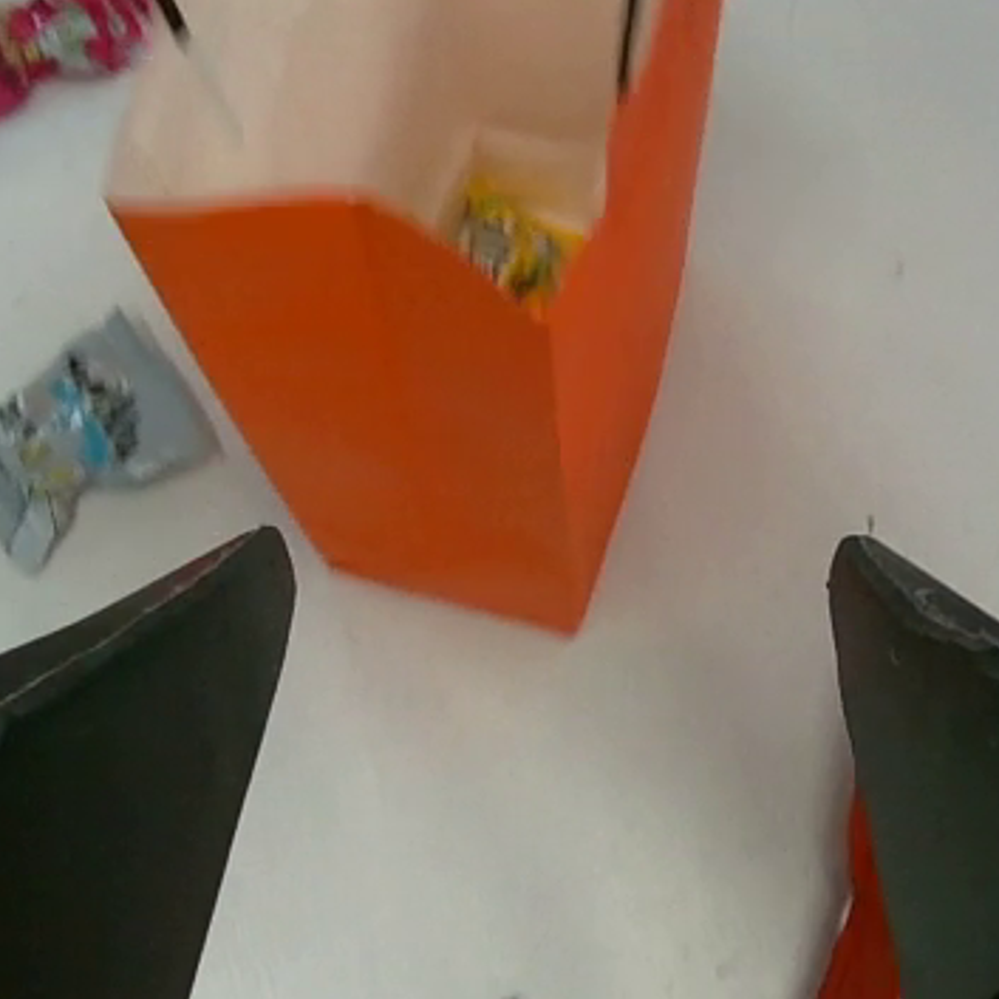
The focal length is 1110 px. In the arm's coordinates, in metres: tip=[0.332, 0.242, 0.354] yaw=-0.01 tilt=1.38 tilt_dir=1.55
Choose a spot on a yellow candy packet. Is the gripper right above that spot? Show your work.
Yellow candy packet: at (507, 247)
Spot straight below the gripper: (533, 868)
Error right in the picture ≈ -0.024 m
Error up in the picture ≈ 0.273 m
Picture right, in the arm's axes = (cos(yaw), sin(yaw)) = (cos(-0.01), sin(-0.01)) = (1.000, -0.010)
Picture up, in the arm's axes = (-sin(yaw), cos(yaw)) = (0.010, 1.000)
Move = error right × picture right + error up × picture up = -0.024 × (1.000, -0.010) + 0.273 × (0.010, 1.000) = (-0.021, 0.273) m
New position = tip + move = (0.332, 0.242) + (-0.021, 0.273) = (0.311, 0.515) m
Distance to move = √((-0.021)² + 0.273²) = 0.274 m
Lined up (within 0.02 m)? 0.274 ≥ 0.02, so no
